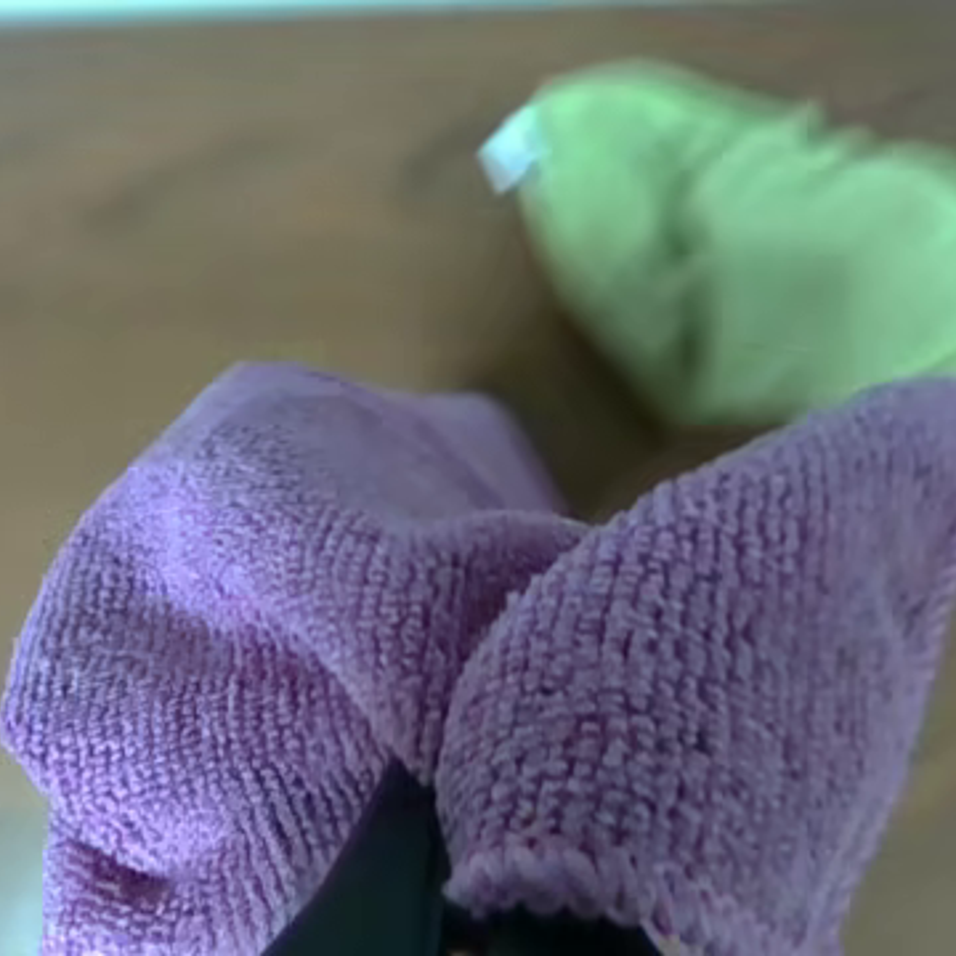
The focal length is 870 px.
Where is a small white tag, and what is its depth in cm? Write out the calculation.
Pixel: (511, 150)
Edges: (489, 176), (538, 128)
Size in the image = √((538 - 489)² + (176 - 128)²) = 69 px
Real size ≈ 2.8 cm
Depth = focal length · real size / size in the image = 870 · 2.8 / 69 = 35.3 cm
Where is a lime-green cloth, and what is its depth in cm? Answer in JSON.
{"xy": [795, 264], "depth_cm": 30.2}
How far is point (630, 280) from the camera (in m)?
0.332
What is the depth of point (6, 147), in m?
0.386
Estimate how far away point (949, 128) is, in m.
0.355
